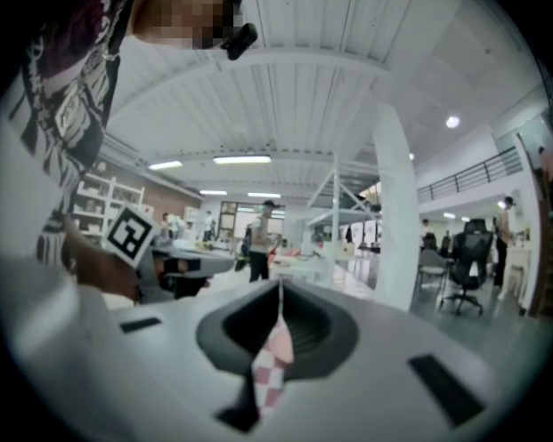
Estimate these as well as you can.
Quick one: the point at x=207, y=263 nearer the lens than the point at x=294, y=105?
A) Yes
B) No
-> A
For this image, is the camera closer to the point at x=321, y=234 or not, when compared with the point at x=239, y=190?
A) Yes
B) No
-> A
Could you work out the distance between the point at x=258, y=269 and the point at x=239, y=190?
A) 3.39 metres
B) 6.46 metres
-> A
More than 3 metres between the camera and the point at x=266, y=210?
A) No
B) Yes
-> A
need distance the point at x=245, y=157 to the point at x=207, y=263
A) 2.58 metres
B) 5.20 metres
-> A
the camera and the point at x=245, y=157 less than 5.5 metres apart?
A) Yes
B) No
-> A
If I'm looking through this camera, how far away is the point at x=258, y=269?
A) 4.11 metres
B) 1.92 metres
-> B
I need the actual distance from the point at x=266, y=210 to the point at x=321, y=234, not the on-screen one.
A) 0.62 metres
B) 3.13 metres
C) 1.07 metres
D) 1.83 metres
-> C
